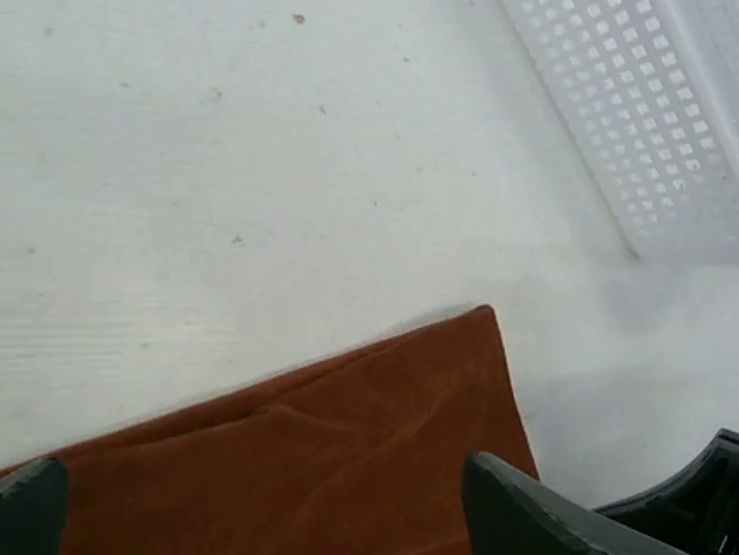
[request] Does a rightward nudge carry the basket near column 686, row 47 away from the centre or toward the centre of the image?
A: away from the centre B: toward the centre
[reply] A
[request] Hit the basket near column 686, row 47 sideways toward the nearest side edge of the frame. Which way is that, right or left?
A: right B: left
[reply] A
